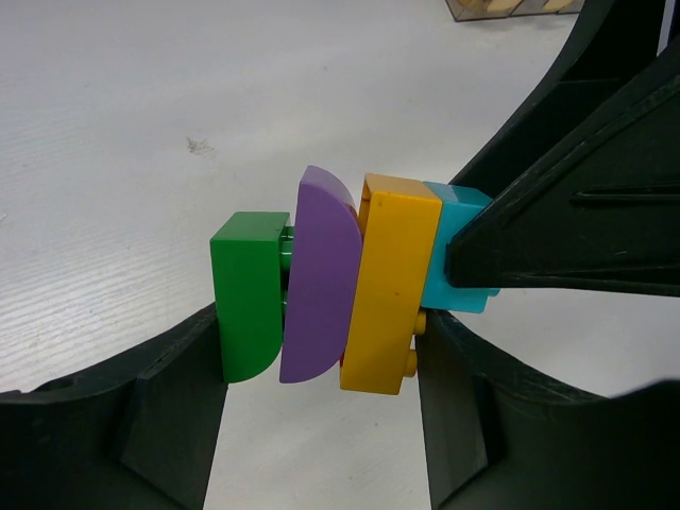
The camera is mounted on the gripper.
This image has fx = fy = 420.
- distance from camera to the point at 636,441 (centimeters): 4.2
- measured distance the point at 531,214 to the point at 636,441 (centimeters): 6.5
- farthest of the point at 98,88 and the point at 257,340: point at 98,88
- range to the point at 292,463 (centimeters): 27.7
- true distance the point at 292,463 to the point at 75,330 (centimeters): 16.4
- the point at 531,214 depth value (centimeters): 9.8
